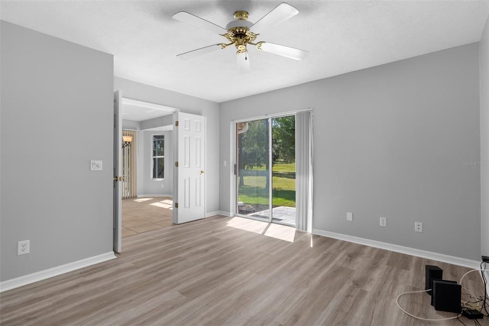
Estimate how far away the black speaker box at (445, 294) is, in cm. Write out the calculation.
Edge pixels: (446, 280), (446, 312)
Physical size ≈ 26.2 cm
Size in pixels = 312 - 280 = 32 px
Focal length ≈ 240 px
Distance from the camera = focal length * physical size / size in pixels = 240 * 26.2 / 32 = 196.5 cm
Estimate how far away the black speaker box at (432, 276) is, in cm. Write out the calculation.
Edge pixels: (430, 264), (430, 295)
Physical size ≈ 28.5 cm
Size in pixels = 295 - 264 = 31 px
Distance from the camera = focal length * physical size / size in pixels = 240 * 28.5 / 31 = 220.6 cm
